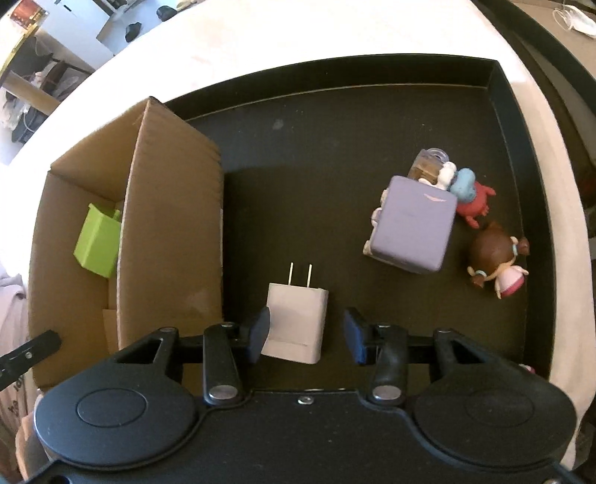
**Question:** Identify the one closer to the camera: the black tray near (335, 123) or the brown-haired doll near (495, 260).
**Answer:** the brown-haired doll

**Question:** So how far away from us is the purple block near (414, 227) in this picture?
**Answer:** about 0.13m

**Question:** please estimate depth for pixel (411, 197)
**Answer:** about 0.13m

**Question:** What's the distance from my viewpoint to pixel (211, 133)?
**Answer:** about 0.22m

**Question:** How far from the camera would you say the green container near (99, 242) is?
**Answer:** about 0.18m

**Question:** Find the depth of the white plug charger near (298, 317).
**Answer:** about 0.13m

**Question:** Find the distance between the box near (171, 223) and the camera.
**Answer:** about 0.14m

